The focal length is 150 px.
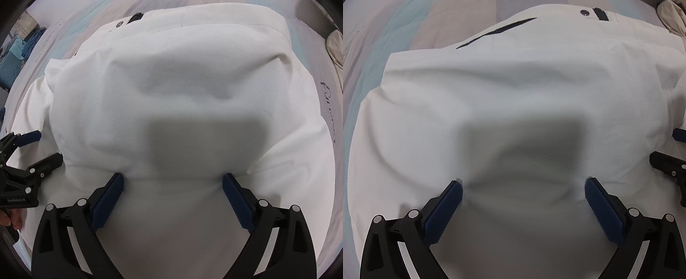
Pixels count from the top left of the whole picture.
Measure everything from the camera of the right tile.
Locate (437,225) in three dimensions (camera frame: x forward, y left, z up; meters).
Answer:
(0.072, 0.047, -0.050)

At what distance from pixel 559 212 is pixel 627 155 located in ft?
0.281

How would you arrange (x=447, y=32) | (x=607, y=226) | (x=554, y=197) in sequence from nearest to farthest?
1. (x=607, y=226)
2. (x=554, y=197)
3. (x=447, y=32)

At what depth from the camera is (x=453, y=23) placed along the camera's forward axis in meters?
0.187

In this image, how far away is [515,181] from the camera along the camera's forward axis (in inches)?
4.81

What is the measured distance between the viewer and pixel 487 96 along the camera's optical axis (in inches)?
5.31

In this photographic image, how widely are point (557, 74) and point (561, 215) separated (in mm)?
128

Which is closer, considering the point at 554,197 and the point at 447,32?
the point at 554,197

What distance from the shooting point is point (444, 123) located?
0.131 meters

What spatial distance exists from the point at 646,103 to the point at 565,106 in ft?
0.362

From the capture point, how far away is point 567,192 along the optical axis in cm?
11.8

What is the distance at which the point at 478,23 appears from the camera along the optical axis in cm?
18.3

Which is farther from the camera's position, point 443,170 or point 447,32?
point 447,32

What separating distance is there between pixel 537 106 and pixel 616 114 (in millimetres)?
81

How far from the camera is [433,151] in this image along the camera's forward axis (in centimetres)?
12.7

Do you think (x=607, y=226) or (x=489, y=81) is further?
(x=489, y=81)

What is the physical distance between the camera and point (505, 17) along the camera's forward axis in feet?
0.604

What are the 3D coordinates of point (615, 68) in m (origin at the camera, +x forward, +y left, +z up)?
(0.130, -0.113, 0.082)

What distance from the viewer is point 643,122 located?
0.399ft

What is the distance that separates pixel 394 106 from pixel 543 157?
178 mm

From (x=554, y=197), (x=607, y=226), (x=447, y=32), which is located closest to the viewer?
(x=607, y=226)

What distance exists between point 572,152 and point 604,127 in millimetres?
41

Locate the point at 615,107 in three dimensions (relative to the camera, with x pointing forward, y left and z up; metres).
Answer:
(0.124, -0.100, 0.033)
